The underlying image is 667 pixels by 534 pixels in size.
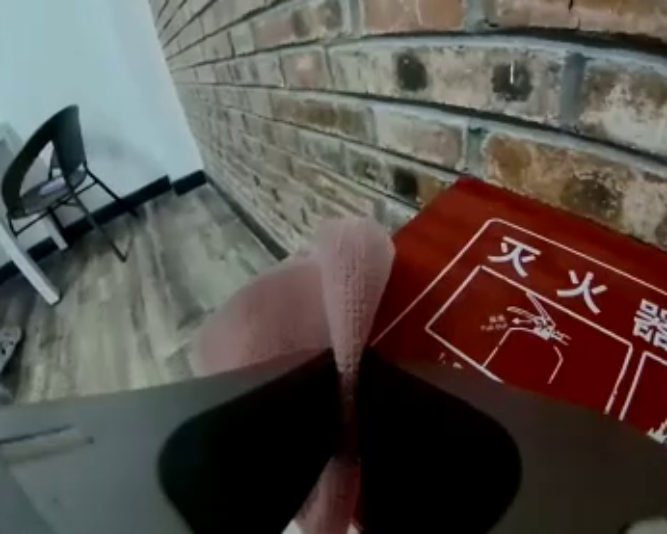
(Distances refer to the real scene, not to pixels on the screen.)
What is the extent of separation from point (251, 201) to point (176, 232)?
57.1 centimetres

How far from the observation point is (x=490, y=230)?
153mm

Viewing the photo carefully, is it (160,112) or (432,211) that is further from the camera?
(160,112)

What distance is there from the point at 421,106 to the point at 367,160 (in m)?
0.112

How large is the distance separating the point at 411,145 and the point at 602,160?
0.529ft

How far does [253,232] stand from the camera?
1.125m

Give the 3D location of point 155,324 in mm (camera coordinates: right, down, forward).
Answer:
(-576, 203, 891)

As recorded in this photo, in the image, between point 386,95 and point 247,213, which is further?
point 247,213

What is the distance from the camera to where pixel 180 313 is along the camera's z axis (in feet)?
2.990

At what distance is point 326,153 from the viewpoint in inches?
15.02

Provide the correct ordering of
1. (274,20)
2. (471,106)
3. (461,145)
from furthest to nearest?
(274,20) → (461,145) → (471,106)

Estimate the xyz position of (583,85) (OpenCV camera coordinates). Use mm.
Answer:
(141, -96, 110)

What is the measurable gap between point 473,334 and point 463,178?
123mm

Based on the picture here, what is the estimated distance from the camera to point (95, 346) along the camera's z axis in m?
0.861

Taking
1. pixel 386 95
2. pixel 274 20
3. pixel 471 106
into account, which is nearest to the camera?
pixel 471 106

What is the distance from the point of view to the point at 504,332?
4.58 inches

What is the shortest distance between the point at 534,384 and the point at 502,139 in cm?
16.2

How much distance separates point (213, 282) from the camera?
0.991 m

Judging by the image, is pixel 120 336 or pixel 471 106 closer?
pixel 471 106

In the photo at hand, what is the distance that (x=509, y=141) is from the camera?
17.1 cm

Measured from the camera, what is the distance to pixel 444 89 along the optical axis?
0.611ft

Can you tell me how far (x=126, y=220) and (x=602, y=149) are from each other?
1.884 metres

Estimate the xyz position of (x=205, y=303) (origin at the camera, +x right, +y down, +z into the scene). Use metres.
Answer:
(-0.414, 0.127, 0.927)
